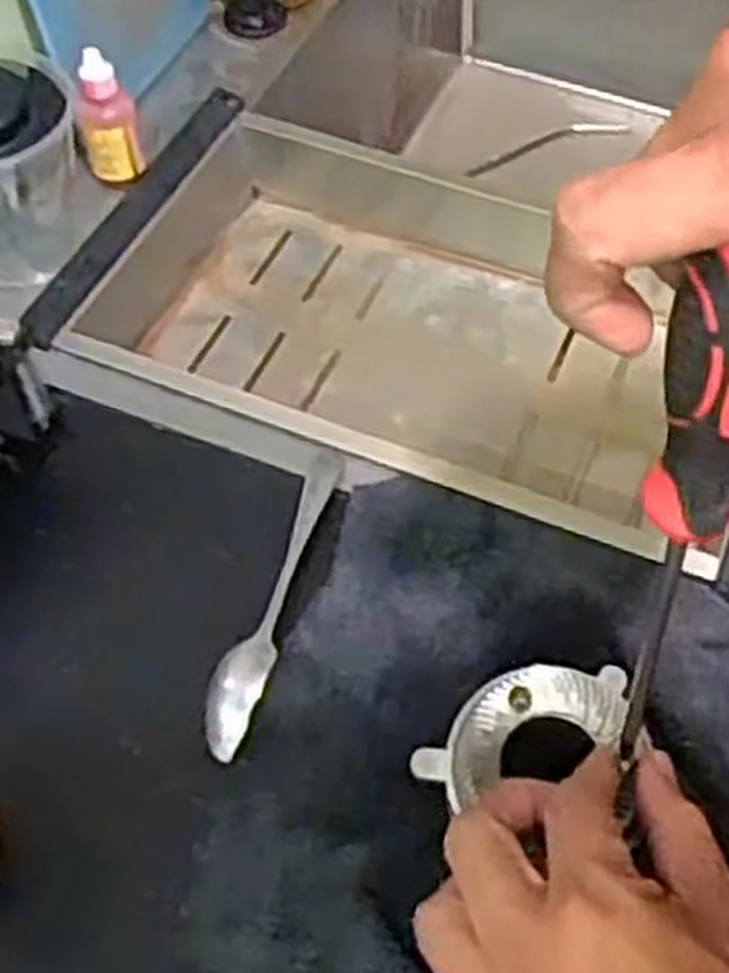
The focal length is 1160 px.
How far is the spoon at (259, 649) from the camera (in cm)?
50.0
